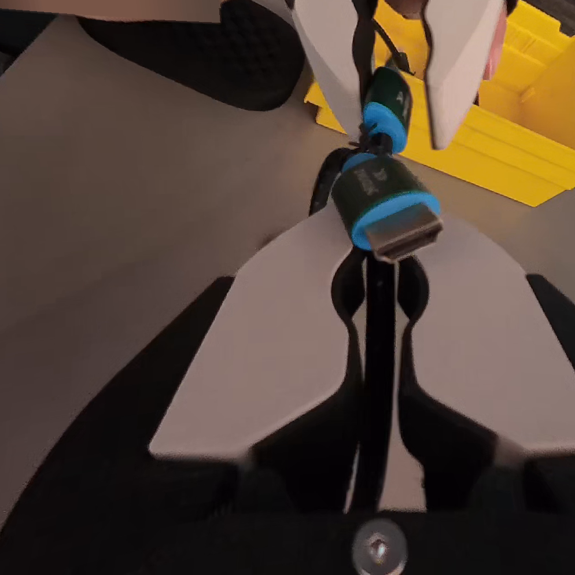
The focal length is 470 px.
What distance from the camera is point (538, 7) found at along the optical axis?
2.163m

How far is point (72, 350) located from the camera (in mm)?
316

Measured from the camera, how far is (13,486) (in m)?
0.289

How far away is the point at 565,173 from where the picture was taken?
0.402 m

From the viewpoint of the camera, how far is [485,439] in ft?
0.211

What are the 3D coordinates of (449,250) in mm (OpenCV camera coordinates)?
(36, -9, 98)

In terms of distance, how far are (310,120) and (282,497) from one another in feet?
1.350

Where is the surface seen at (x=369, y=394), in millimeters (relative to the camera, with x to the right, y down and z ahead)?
(21, 24, 111)

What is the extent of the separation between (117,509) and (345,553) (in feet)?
0.098

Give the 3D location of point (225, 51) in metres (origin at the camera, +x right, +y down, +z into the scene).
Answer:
(-0.052, -0.211, 0.408)

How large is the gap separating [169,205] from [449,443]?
1.067 ft

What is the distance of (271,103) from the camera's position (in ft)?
1.361

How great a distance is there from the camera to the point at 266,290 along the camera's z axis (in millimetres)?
97

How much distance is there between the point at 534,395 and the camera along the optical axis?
2.66 inches

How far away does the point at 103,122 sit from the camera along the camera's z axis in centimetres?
37.4
